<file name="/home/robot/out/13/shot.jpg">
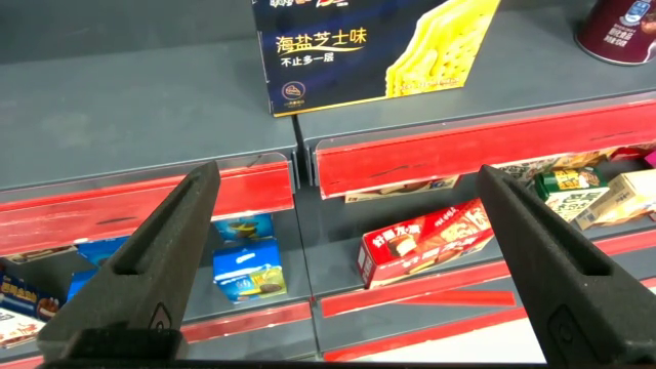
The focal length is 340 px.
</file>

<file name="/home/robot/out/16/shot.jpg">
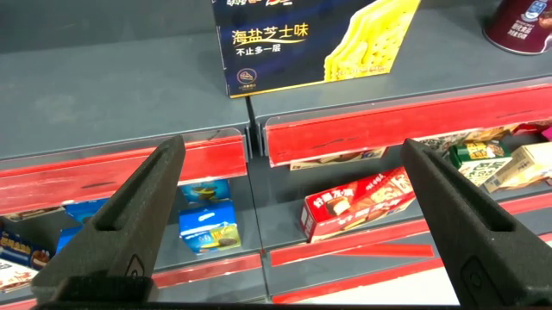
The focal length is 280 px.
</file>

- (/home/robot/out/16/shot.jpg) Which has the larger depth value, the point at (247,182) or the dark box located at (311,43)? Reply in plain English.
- The point at (247,182).
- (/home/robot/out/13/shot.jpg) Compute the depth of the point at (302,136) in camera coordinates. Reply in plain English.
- The point at (302,136) sits about 24.8 centimeters away.
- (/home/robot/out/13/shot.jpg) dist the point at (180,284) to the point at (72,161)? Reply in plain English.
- They're about 20.9 centimeters apart.
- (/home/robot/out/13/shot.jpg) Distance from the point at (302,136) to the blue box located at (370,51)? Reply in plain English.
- They're about 7.6 centimeters apart.
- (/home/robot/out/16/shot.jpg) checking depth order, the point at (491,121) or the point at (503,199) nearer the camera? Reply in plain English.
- The closer one is the point at (491,121).
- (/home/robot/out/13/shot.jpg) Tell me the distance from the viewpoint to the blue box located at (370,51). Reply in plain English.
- The camera is 23.0 centimeters from the blue box located at (370,51).
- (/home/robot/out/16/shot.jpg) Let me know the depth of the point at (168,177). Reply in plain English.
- The camera is 10.2 centimeters from the point at (168,177).
